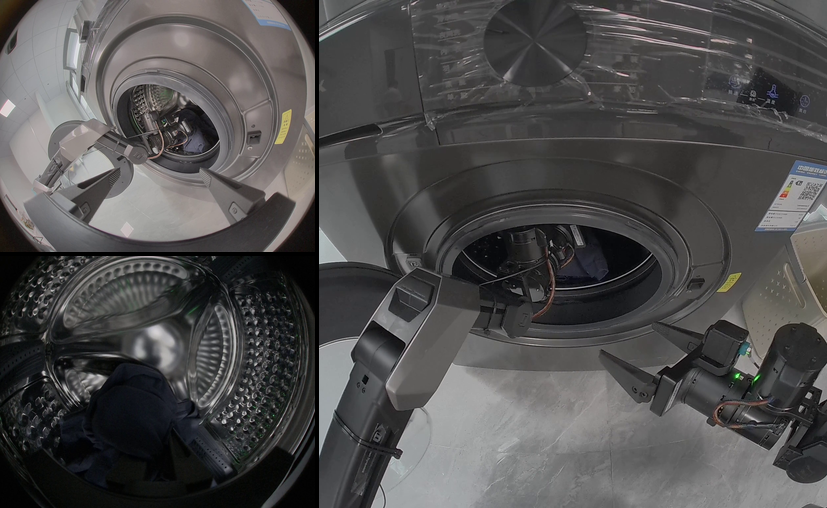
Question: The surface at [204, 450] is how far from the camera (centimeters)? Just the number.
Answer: 14.1

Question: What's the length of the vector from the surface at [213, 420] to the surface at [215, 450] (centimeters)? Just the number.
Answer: 10.7

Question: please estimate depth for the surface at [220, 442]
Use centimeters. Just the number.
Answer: 16.1

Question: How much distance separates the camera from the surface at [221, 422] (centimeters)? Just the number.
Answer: 19.9

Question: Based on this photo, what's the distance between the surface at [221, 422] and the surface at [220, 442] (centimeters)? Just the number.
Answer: 6.0

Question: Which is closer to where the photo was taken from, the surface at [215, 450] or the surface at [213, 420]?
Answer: surface at [215, 450]

